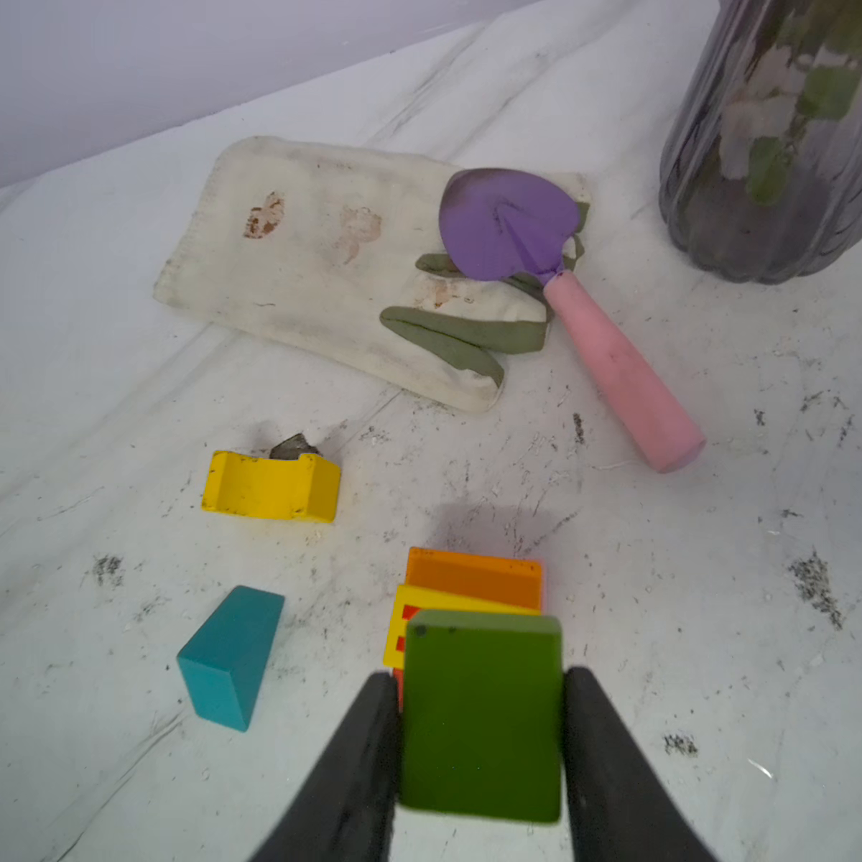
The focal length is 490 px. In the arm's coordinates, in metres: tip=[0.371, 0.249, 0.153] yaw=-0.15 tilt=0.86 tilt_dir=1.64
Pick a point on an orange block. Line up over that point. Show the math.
Orange block: at (493, 579)
Going straight down, the gripper lands at: (468, 693)
Offset right in the image ~ -0.015 m, after correcting for the viewing angle (in raw pixels, the point is right of the landing spot)
Offset up in the image ~ 0.025 m
Image right, in the arm's axes = (cos(yaw), sin(yaw)) = (cos(-0.15), sin(-0.15)) = (0.989, -0.149)
Image up, in the arm's axes = (-sin(yaw), cos(yaw)) = (0.149, 0.989)
Move = offset right * image right + offset up * image up = -0.015 * (0.989, -0.149) + 0.025 * (0.149, 0.989) = (-0.011, 0.027) m
Target = tip + move = (0.371, 0.249) + (-0.011, 0.027) = (0.360, 0.276) m
Distance to move = sqrt((-0.011)**2 + 0.027**2) = 0.029 m
Lined up already (within 0.02 m)? 0.029 >= 0.02, so no
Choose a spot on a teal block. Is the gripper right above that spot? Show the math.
Teal block: at (225, 654)
Going straight down, the gripper lands at: (468, 693)
Offset right in the image ~ -0.139 m
Offset up in the image ~ -0.003 m
Image right, in the arm's axes = (cos(yaw), sin(yaw)) = (cos(-0.15), sin(-0.15)) = (0.989, -0.149)
Image up, in the arm's axes = (-sin(yaw), cos(yaw)) = (0.149, 0.989)
Move = offset right * image right + offset up * image up = -0.139 * (0.989, -0.149) + (-0.003) * (0.149, 0.989) = (-0.138, 0.018) m
Target = tip + move = (0.371, 0.249) + (-0.138, 0.018) = (0.233, 0.267) m
Distance to move = sqrt((-0.138)**2 + 0.018**2) = 0.139 m
Lined up (within 0.02 m)? 0.139 >= 0.02, so no
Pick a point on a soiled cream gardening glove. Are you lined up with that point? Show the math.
Soiled cream gardening glove: at (312, 261)
Going straight down, the gripper lands at: (468, 693)
Offset right in the image ~ -0.127 m
Offset up in the image ~ 0.201 m
Image right, in the arm's axes = (cos(yaw), sin(yaw)) = (cos(-0.15), sin(-0.15)) = (0.989, -0.149)
Image up, in the arm's axes = (-sin(yaw), cos(yaw)) = (0.149, 0.989)
Move = offset right * image right + offset up * image up = -0.127 * (0.989, -0.149) + 0.201 * (0.149, 0.989) = (-0.096, 0.218) m
Target = tip + move = (0.371, 0.249) + (-0.096, 0.218) = (0.275, 0.467) m
Distance to move = sqrt((-0.096)**2 + 0.218**2) = 0.238 m
Lined up (within 0.02 m)? 0.238 >= 0.02, so no
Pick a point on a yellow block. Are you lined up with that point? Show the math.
Yellow block: at (274, 489)
Going straight down, the gripper lands at: (468, 693)
Offset right in the image ~ -0.134 m
Offset up in the image ~ 0.071 m
Image right, in the arm's axes = (cos(yaw), sin(yaw)) = (cos(-0.15), sin(-0.15)) = (0.989, -0.149)
Image up, in the arm's axes = (-sin(yaw), cos(yaw)) = (0.149, 0.989)
Move = offset right * image right + offset up * image up = -0.134 * (0.989, -0.149) + 0.071 * (0.149, 0.989) = (-0.122, 0.090) m
Target = tip + move = (0.371, 0.249) + (-0.122, 0.090) = (0.249, 0.339) m
Distance to move = sqrt((-0.122)**2 + 0.090**2) = 0.152 m
Lined up (within 0.02 m)? 0.152 >= 0.02, so no
